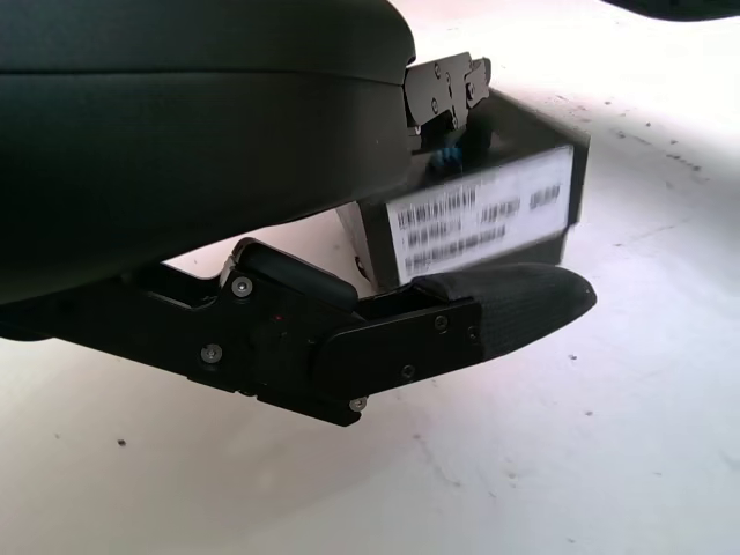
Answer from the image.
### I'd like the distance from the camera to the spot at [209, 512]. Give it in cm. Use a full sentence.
Looking through the camera, the spot at [209, 512] is about 14.1 cm away.

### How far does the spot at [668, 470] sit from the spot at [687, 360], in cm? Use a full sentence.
The direct distance between the spot at [687, 360] and the spot at [668, 470] works out to 4.1 cm.

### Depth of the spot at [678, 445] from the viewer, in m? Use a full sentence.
The distance between the lens and the spot at [678, 445] is 0.136 m.

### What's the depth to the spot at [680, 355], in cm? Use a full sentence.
From the lens, the spot at [680, 355] is about 15.5 cm away.

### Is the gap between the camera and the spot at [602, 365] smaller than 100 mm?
no

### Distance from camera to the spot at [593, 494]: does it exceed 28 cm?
no

